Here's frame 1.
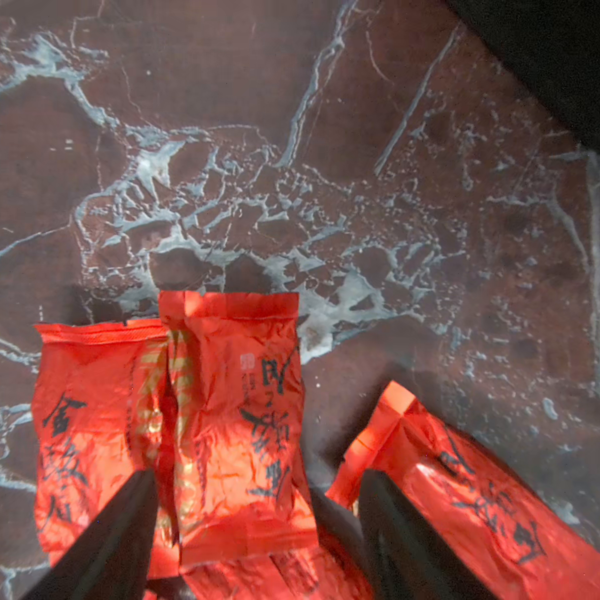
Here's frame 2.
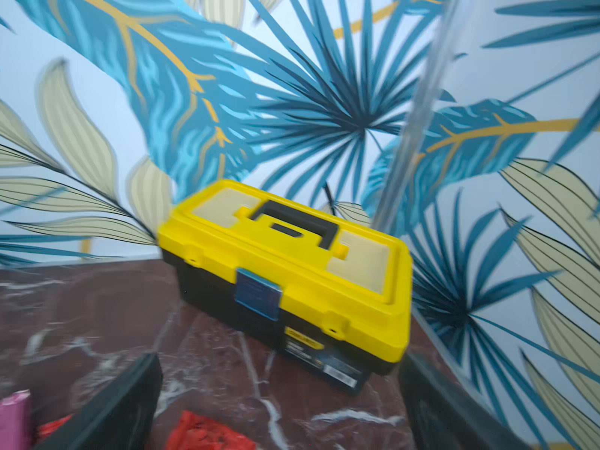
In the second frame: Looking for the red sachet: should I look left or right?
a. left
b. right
a
